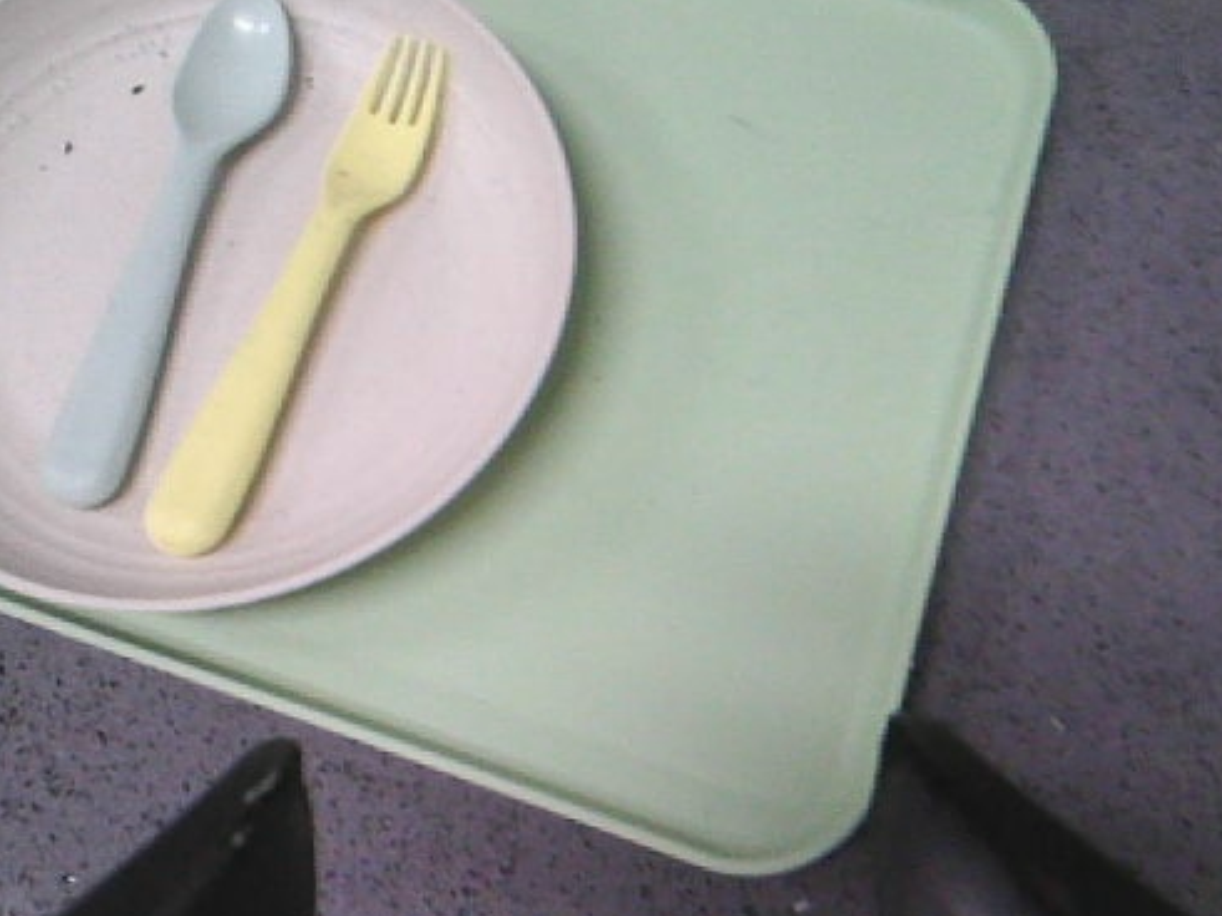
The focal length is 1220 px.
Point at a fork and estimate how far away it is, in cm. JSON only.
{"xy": [379, 153], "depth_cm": 34.7}
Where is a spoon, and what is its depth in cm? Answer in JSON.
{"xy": [235, 75], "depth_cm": 35.1}
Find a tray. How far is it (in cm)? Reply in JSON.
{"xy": [650, 635], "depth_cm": 30.9}
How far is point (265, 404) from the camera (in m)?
0.321
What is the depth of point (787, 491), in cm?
32.1
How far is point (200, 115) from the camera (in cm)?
34.8
